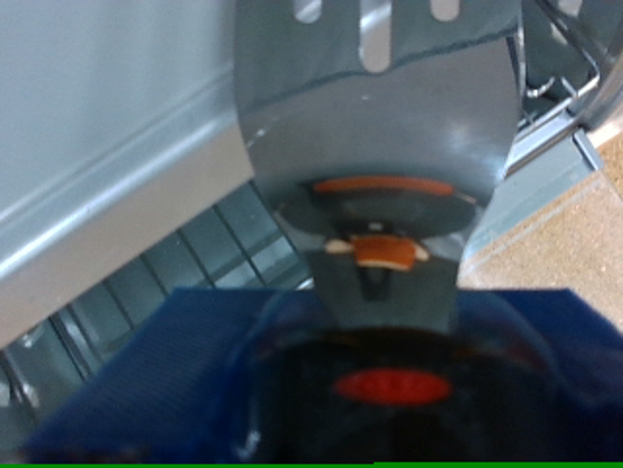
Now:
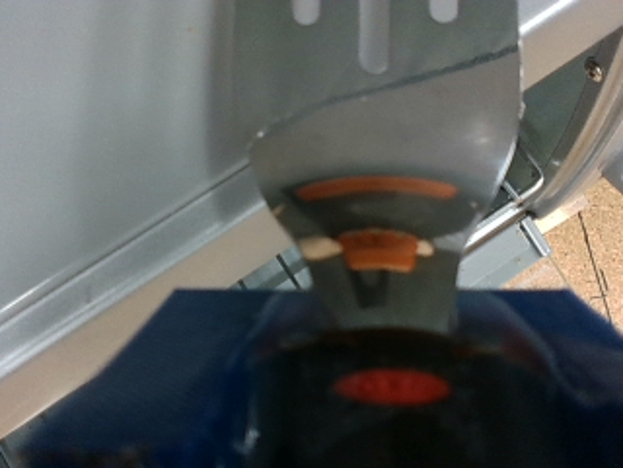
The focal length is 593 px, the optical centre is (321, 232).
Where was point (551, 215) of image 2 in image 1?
[604, 129]
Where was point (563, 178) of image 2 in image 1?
[617, 80]
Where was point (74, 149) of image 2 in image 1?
out of view
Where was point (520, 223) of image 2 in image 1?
[573, 136]
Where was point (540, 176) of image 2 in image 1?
[596, 74]
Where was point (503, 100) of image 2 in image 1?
moved
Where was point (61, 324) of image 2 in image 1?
[161, 150]
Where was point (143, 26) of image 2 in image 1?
out of view
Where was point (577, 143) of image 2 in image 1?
out of view
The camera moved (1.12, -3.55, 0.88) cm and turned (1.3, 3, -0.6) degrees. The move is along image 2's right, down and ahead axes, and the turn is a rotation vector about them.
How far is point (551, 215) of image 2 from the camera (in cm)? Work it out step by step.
Same point in image 1: (604, 129)
Lens distortion: small
Without the rotation = (604, 129) rotated by (-1.3, -3, 0.6) degrees = (567, 148)
Parallax in y = 148 − 215 = -67 px
Pixels from centre = 148 − 232 = -84 px
Depth = (focal length × move down − pixels from centre × move ahead) ÷ parallax = (593 × (-3.55) − (-84) × 0.88) ÷ (-67) = (-2105.15 − (-73.92)) ÷ (-67) = -2031.23 ÷ (-67) = 30.3 cm
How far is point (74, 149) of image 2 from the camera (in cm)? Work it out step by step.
Same point in image 1: out of view, so can't triangulate
Estimated depth ≈ 12.7 cm
